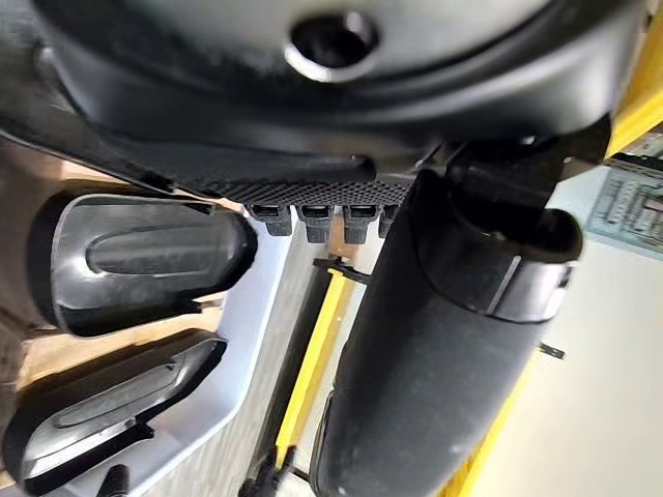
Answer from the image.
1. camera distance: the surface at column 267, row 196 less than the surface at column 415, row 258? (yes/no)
No
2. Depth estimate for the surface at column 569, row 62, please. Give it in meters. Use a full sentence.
Seen from the camera, the surface at column 569, row 62 lies at a depth of 0.039m.
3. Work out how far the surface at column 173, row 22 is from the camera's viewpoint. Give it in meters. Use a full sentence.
In camera coordinates, the surface at column 173, row 22 has a depth of 0.039m.
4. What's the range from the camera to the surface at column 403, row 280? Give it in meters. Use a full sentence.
The surface at column 403, row 280 sits 0.063m from the camera.
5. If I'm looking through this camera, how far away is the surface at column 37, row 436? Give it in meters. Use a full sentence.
Along the camera's viewing axis, the surface at column 37, row 436 is 0.297m out.
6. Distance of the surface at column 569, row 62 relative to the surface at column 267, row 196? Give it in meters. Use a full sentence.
Going straight from the surface at column 267, row 196 to the surface at column 569, row 62 covers 0.077m.
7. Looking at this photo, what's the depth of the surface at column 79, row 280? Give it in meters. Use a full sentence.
The distance between the camera and the surface at column 79, row 280 comes out to 0.271m.
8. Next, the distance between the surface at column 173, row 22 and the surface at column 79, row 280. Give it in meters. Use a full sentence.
The surface at column 79, row 280 lies at a distance from the surface at column 173, row 22 of about 0.315m.
